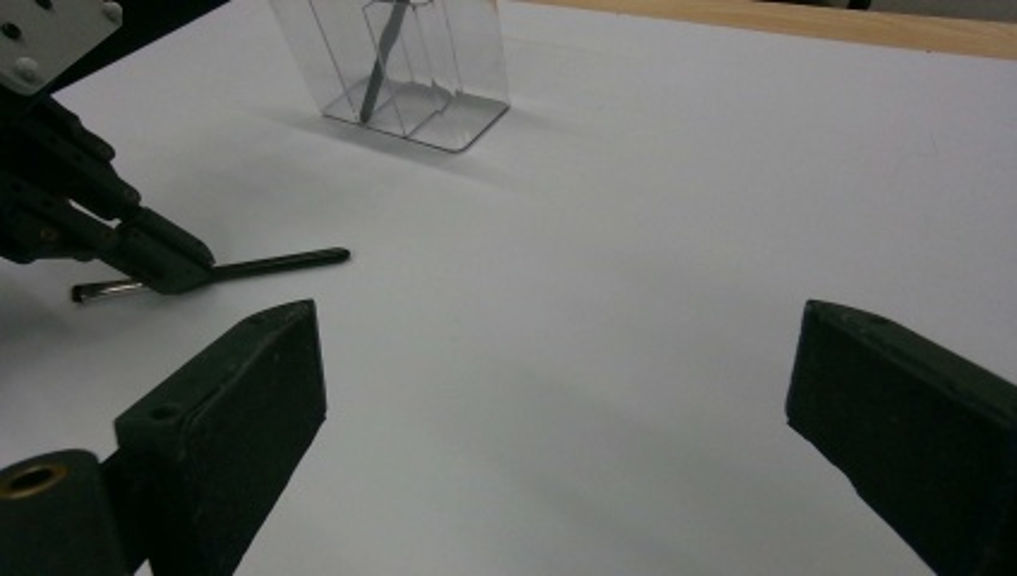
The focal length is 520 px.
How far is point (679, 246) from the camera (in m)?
0.239
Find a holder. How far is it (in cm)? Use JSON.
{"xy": [413, 73], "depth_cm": 27.8}
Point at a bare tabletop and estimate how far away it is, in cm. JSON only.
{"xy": [576, 313], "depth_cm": 22.2}
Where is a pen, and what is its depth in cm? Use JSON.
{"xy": [281, 260], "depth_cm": 26.3}
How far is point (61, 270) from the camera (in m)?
0.290
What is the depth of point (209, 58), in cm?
45.6
